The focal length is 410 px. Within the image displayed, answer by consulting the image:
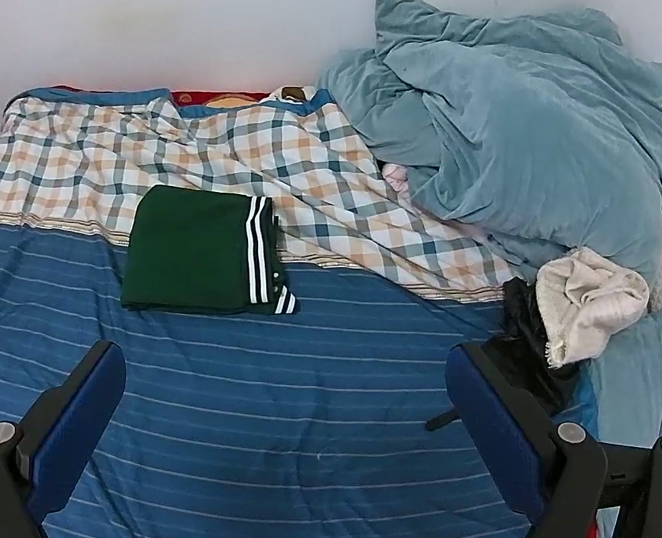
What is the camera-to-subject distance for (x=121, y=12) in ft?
3.162

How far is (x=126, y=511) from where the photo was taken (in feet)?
2.432

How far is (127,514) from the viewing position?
737 mm

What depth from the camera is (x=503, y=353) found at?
4.245 feet

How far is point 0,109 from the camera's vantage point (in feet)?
3.651

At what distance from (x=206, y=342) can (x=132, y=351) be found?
20.3cm

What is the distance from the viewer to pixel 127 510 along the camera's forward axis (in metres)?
0.743

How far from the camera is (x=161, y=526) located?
0.744 meters

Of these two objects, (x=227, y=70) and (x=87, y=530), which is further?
(x=227, y=70)

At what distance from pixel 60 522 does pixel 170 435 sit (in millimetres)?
377

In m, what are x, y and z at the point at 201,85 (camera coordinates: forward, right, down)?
(1.261, -0.441, -0.632)

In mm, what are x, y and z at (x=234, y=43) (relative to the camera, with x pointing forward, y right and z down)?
(1152, -302, -725)

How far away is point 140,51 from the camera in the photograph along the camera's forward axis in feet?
3.612

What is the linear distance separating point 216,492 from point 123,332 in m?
0.480

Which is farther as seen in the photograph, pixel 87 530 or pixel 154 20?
pixel 154 20

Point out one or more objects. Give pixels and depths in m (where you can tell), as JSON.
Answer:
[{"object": "rumpled teal duvet", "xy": [514, 136]}, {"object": "blue striped cover", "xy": [274, 445], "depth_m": 0.925}, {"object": "cream cloth", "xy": [588, 303]}, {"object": "plaid sheet", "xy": [181, 157]}, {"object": "black garment", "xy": [527, 344]}]

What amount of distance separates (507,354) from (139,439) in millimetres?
1151
